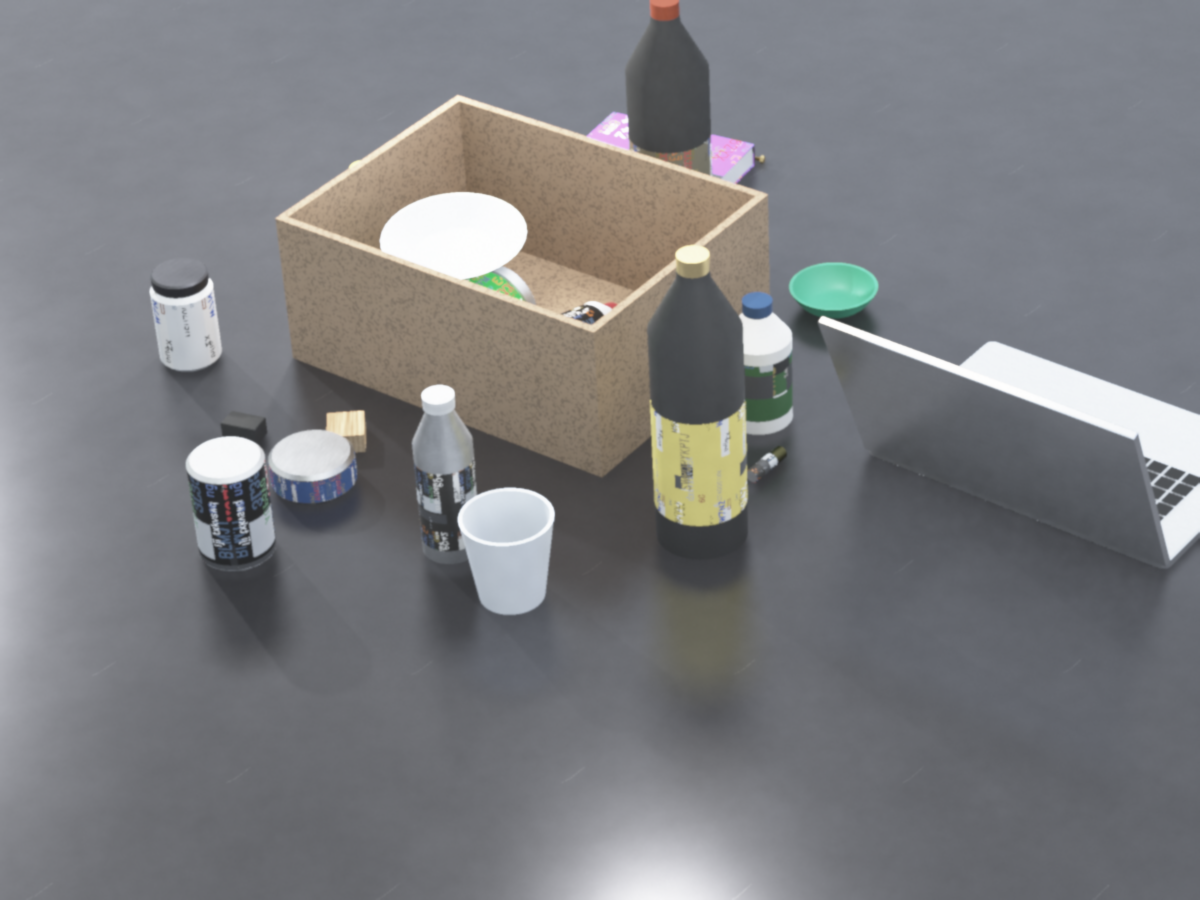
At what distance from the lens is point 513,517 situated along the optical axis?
286.9 centimetres

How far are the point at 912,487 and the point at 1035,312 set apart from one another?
0.339 metres

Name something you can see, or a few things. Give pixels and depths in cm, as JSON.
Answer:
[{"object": "bottle", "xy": [698, 415], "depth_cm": 281.0}, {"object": "bowl", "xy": [833, 289], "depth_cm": 327.1}]

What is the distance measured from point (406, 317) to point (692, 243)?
0.326 m

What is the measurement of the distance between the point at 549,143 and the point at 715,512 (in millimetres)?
564

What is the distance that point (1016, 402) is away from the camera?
9.069 feet

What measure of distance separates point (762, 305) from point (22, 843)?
2.930ft

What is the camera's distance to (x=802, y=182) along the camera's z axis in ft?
11.373

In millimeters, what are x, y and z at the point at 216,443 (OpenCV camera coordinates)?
(-362, -6, 2907)

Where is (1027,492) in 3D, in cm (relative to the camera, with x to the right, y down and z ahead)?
(40.2, 4.0, 289.5)

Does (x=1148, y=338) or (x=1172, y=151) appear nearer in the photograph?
(x=1148, y=338)

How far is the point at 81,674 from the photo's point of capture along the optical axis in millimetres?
2809

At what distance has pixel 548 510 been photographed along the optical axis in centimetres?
283.4

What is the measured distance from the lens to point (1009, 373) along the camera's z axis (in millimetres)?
3114

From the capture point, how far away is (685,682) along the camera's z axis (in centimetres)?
275.9

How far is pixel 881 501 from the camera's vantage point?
9.735ft

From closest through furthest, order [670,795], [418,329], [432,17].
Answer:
[670,795] < [418,329] < [432,17]

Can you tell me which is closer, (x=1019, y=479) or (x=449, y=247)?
(x=1019, y=479)
